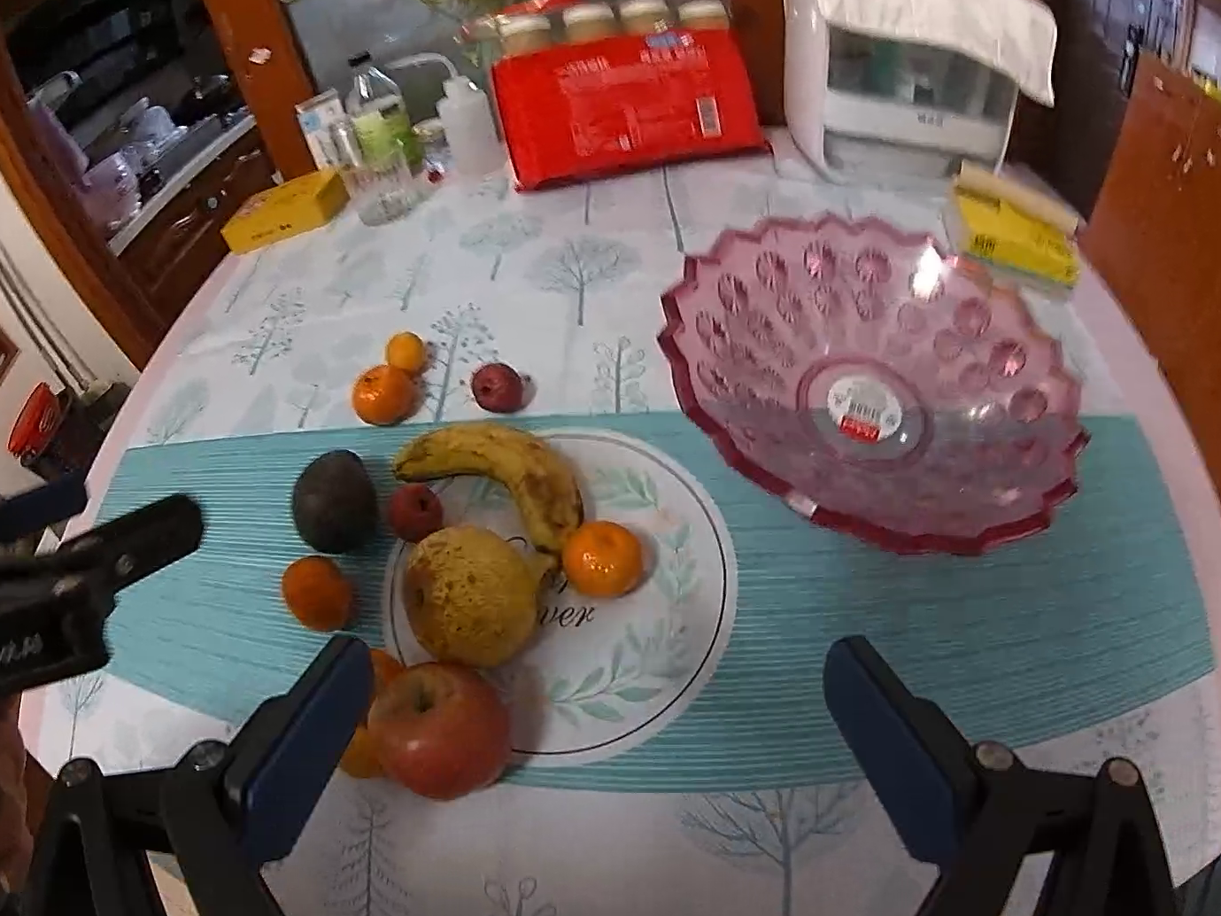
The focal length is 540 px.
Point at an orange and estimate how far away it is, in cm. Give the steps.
Location: (604, 558)
Edge pixels: (561, 548), (647, 572)
Span in the image = √((647 − 561)² + (572 − 548)²) = 89 px
Real span ≈ 4.6 cm
Distance = focal length × real span / span in the image = 540 × 4.6 / 89 = 27.9 cm
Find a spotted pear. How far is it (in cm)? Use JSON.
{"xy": [469, 594], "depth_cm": 23.6}
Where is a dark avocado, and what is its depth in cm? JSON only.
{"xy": [333, 500], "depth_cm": 28.7}
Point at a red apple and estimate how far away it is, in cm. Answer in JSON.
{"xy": [438, 729], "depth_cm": 20.7}
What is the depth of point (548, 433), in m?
0.353
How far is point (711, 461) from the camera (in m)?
0.326
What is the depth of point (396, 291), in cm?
46.8
